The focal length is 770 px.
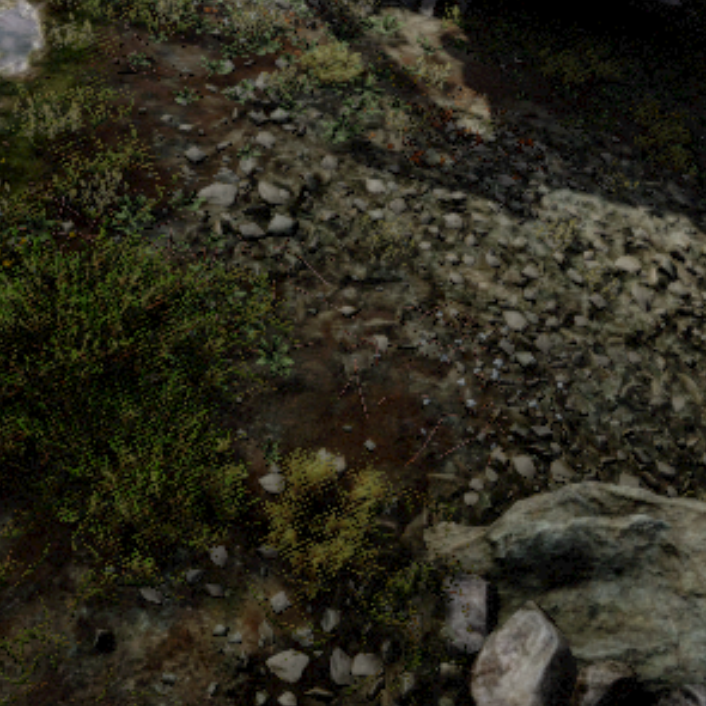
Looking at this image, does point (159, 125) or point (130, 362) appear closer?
point (130, 362)

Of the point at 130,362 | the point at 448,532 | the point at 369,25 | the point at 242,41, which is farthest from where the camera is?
the point at 369,25

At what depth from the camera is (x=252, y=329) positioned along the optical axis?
5411 millimetres

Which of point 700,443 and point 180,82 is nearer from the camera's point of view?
point 700,443

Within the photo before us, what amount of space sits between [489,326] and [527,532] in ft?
6.47

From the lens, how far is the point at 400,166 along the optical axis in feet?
22.8

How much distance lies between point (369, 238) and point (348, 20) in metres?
3.41

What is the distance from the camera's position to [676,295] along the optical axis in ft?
22.0

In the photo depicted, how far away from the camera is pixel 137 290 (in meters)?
4.99

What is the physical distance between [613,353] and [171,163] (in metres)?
3.92

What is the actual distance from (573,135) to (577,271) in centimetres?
213

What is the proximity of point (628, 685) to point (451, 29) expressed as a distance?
7.26 metres

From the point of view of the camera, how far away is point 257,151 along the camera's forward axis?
664cm

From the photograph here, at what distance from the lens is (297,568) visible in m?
4.39

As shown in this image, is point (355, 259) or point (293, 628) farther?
point (355, 259)

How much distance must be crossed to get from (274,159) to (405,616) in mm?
3996

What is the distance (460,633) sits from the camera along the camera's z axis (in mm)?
4329

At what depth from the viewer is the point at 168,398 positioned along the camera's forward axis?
470 centimetres

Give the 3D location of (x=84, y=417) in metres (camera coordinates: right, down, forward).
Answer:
(-1.52, 0.36, 4.60)

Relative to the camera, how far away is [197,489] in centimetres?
465

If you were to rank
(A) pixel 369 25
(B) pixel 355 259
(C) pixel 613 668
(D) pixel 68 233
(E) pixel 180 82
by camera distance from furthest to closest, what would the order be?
(A) pixel 369 25, (E) pixel 180 82, (B) pixel 355 259, (D) pixel 68 233, (C) pixel 613 668

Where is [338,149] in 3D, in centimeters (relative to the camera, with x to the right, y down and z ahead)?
(-10, -185, 690)

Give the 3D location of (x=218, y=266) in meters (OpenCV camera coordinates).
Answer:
(-0.95, -0.64, 5.69)
